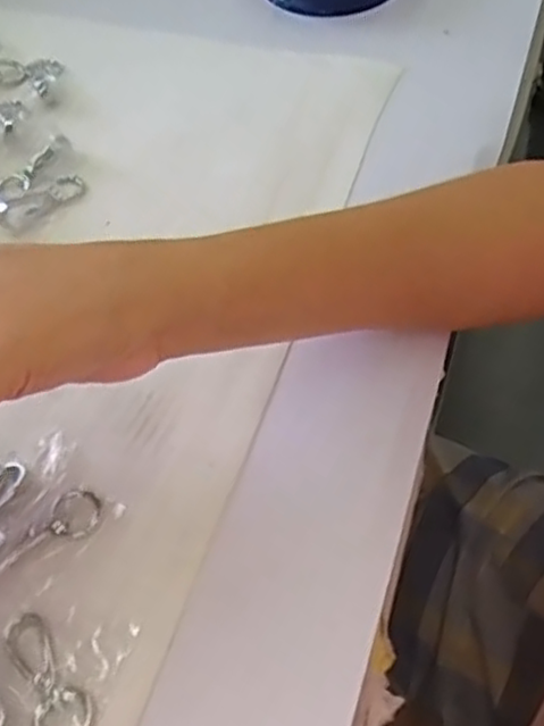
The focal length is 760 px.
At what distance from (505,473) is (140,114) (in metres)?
0.38

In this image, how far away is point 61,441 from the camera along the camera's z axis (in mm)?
380

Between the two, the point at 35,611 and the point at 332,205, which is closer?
the point at 35,611

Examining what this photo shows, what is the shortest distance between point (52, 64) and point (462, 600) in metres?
0.48

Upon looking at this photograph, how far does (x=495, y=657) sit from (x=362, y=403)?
0.841 ft

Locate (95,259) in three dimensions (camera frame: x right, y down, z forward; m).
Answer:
(-0.065, -0.038, 0.284)

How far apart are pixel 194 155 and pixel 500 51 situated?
25.4 cm

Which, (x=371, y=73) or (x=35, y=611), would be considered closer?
(x=35, y=611)

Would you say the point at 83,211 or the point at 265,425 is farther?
the point at 83,211

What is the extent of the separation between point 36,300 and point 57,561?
13.2 centimetres

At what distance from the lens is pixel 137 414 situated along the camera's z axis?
1.264 ft

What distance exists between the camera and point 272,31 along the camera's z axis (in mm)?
581

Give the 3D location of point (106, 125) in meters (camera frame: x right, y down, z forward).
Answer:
(-0.110, -0.158, 0.507)

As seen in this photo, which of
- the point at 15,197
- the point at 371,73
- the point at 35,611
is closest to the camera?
the point at 35,611

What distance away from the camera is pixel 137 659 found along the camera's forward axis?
0.32m

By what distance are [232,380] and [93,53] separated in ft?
1.04

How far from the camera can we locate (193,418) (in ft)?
1.24

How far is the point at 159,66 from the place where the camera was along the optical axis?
52.9cm

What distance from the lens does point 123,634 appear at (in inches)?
12.69

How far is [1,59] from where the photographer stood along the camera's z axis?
1.789ft

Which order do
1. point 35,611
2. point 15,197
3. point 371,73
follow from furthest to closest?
1. point 371,73
2. point 15,197
3. point 35,611

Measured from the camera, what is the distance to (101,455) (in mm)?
376

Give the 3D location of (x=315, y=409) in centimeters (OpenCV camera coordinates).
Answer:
(2.1, 2.2, 35.9)
